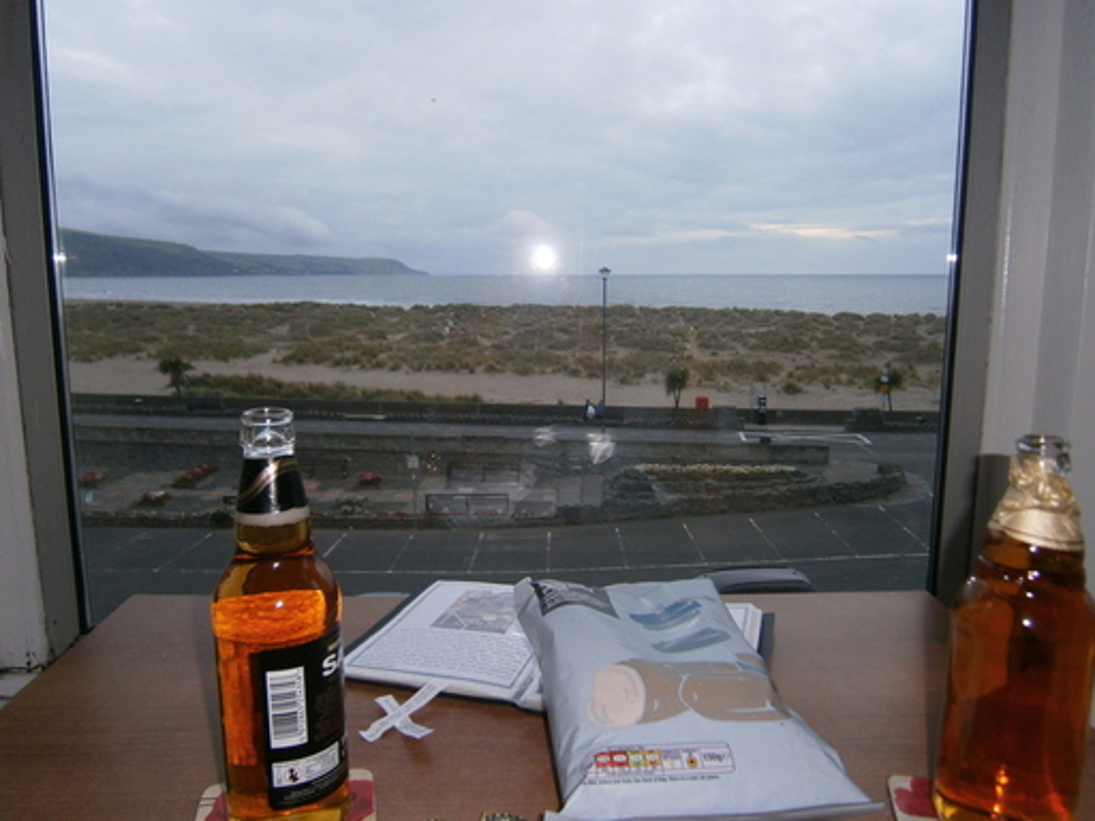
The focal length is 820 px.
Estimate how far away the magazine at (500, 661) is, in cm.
69.3
